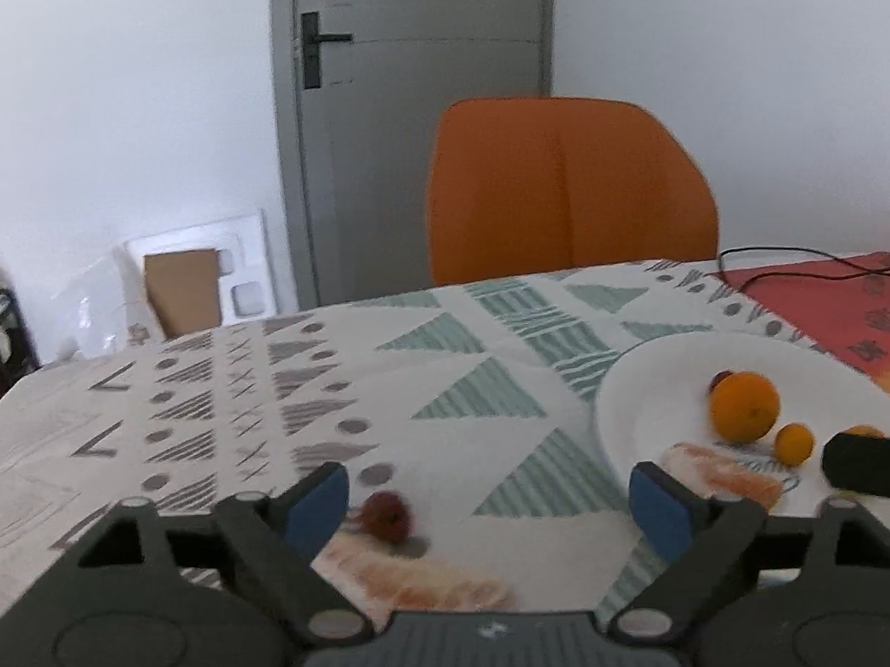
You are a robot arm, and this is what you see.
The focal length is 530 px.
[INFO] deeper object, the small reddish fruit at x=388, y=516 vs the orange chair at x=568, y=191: The orange chair.
